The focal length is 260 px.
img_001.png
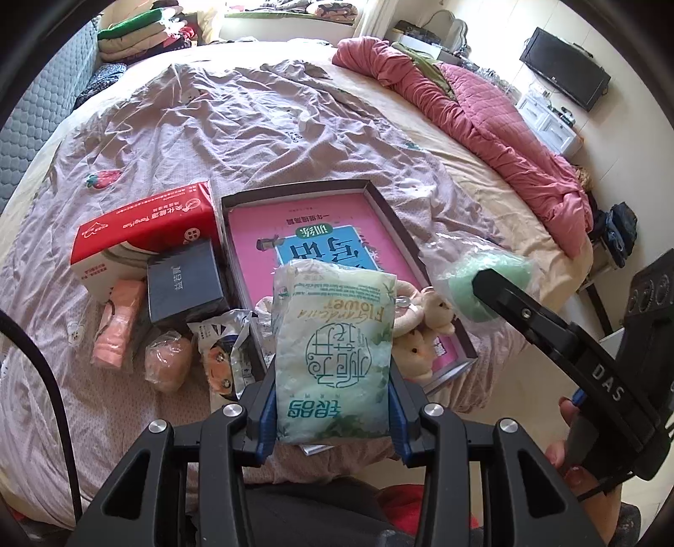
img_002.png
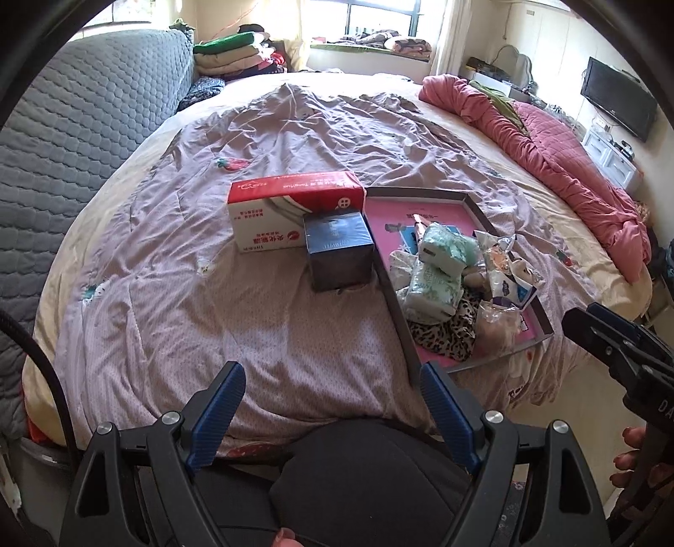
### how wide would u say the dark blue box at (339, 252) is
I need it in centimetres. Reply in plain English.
Best guess: 7.2 centimetres.

